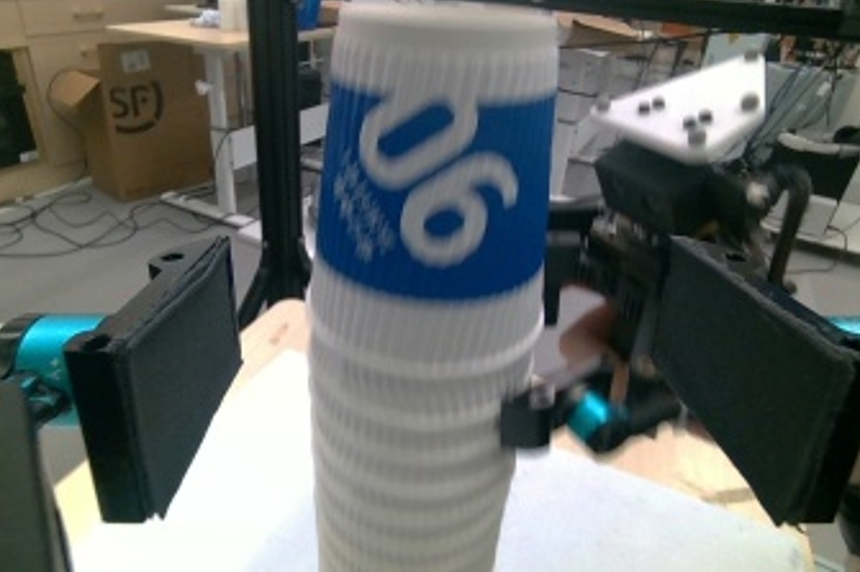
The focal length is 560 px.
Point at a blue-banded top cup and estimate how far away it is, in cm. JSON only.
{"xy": [435, 170], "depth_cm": 13.4}
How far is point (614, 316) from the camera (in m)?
0.242
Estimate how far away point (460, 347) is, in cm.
15.4
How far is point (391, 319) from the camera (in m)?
0.151
